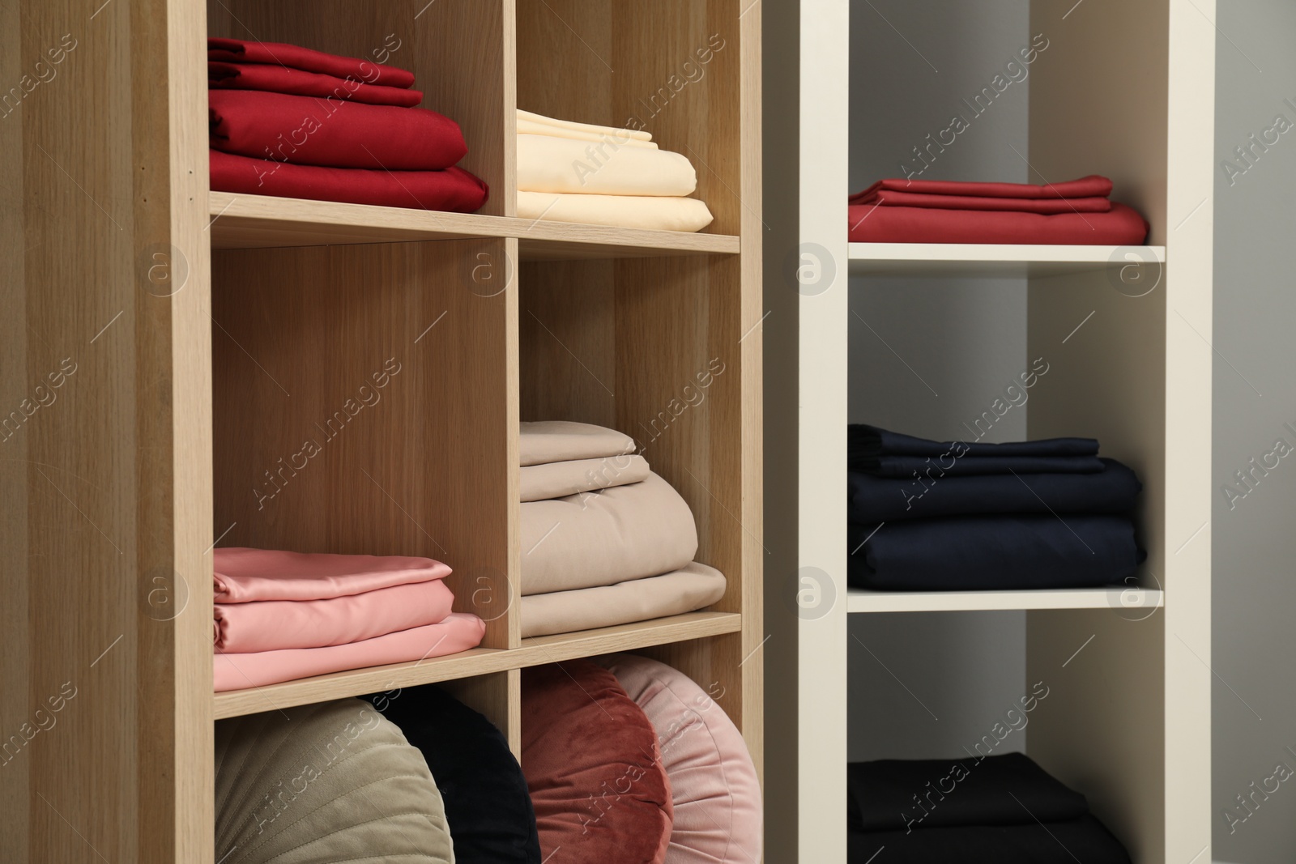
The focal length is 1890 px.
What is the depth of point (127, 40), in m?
1.750
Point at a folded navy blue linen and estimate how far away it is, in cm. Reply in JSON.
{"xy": [991, 495], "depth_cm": 223.5}
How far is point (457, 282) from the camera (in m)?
1.959
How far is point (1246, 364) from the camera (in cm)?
289.8
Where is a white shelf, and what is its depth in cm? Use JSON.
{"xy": [993, 259], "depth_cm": 218.6}
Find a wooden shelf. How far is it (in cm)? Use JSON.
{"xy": [438, 227], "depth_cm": 187.7}
